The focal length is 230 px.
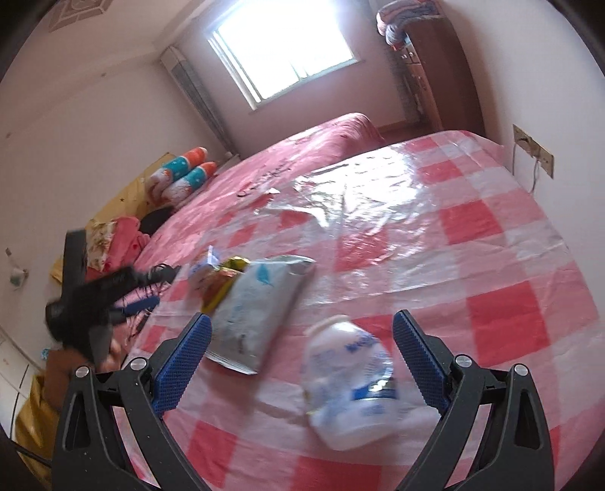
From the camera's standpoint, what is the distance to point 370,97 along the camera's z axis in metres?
2.017

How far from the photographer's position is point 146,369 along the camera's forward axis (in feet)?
0.198

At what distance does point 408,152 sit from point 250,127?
2.880 m

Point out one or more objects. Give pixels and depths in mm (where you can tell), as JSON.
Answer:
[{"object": "tissue pack", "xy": [204, 266], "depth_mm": 344}, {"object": "white bag", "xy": [261, 306], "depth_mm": 211}, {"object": "snack bag", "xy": [221, 283], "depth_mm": 261}, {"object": "wall socket", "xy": [533, 149]}]

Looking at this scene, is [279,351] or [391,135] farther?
[391,135]

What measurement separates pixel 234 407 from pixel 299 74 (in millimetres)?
2929

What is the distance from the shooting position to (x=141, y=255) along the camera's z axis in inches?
57.91

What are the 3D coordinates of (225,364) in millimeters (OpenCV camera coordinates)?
(-73, 106, 187)

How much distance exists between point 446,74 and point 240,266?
1.513 meters

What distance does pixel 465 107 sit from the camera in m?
0.972

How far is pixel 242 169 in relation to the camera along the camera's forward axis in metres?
1.631

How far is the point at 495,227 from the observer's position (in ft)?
0.527

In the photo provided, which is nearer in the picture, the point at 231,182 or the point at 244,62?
the point at 231,182

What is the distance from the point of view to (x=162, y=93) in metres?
2.173

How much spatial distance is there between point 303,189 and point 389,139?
2044 mm

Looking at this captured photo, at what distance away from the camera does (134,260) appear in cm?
144.8

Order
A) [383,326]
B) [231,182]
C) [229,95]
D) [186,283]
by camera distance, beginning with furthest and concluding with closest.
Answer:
[229,95] → [231,182] → [186,283] → [383,326]

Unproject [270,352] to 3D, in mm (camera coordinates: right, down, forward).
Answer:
(-30, 92, 192)
